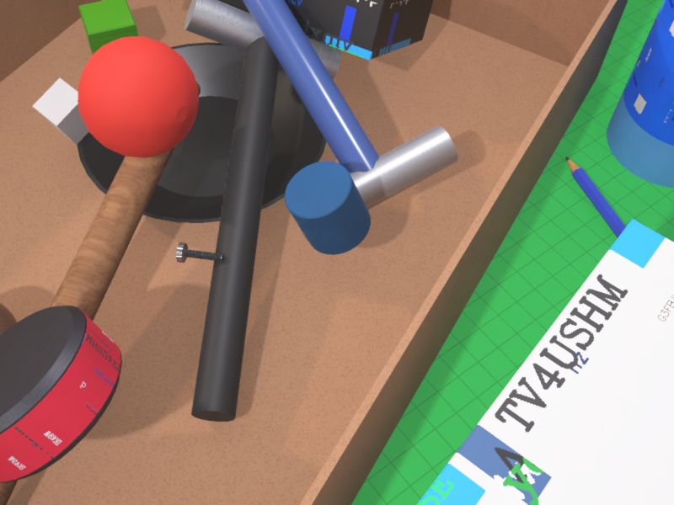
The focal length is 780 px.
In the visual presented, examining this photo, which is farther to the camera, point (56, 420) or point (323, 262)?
point (323, 262)

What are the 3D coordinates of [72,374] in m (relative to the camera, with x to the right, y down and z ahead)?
(-0.118, 0.055, 0.349)

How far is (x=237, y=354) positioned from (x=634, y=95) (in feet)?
1.090

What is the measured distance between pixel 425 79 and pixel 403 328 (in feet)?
0.758

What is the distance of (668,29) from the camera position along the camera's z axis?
0.501 m

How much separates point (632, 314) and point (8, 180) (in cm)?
44.3

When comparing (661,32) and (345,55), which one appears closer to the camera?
(661,32)

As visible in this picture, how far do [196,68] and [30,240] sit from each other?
0.184m

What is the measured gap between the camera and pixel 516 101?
61.5 centimetres

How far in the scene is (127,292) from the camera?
0.501 m

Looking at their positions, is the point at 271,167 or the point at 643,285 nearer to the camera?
the point at 643,285

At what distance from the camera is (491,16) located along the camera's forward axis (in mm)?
644

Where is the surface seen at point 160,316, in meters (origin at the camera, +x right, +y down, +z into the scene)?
(-0.111, 0.040, 0.492)

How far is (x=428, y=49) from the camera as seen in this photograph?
647 mm

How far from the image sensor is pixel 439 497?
229 millimetres

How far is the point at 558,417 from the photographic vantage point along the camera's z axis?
244 millimetres

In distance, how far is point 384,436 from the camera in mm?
427
